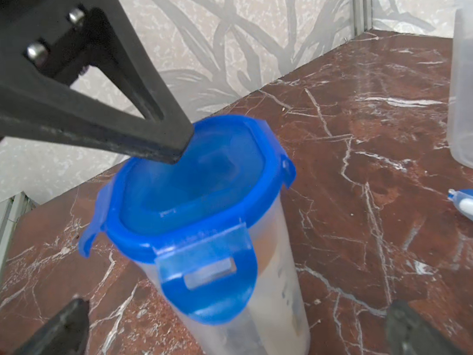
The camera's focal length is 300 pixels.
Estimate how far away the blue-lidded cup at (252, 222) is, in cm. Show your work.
Actual size ~ 6.7 cm
Endpoints: (175, 312), (295, 173)
Size in the image = sqrt((295 - 175)**2 + (312 - 173)**2) = 184 px
Distance from the camera = focal length * actual size / size in the image = 300 * 6.7 / 184 = 10.9 cm
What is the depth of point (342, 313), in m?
0.21
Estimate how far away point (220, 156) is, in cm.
14.1
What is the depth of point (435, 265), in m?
0.21
